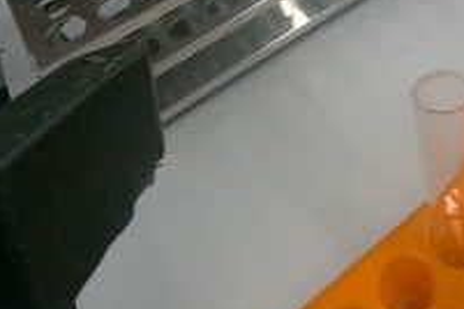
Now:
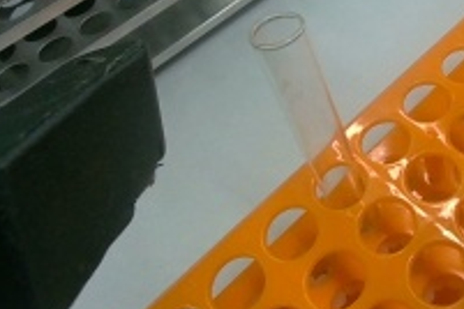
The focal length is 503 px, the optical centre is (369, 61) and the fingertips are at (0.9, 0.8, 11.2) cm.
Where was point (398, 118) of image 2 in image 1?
out of view
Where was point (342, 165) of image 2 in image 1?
[460, 218]
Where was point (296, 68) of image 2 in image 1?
[447, 127]
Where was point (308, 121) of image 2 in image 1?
[444, 175]
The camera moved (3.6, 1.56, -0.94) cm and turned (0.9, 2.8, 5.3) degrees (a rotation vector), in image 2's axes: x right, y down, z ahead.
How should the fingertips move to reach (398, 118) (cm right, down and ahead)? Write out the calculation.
In image 1: out of view, so can't triangulate
Depth: about 18.6 cm
Right of the camera = (x - centre x) * depth / focal length = (398 - 369) * 18.6 / 503 = 1.1 cm
Down from the camera = (y - centre y) * depth / focal length = (118 - 61) * 18.6 / 503 = 2.1 cm
Offset = (right, down, depth) - fingertips = (1.1, 2.1, 18.6) - (0.9, 0.8, 11.2) = (0.2, 1.3, 7.4) cm
Between the fingers? no
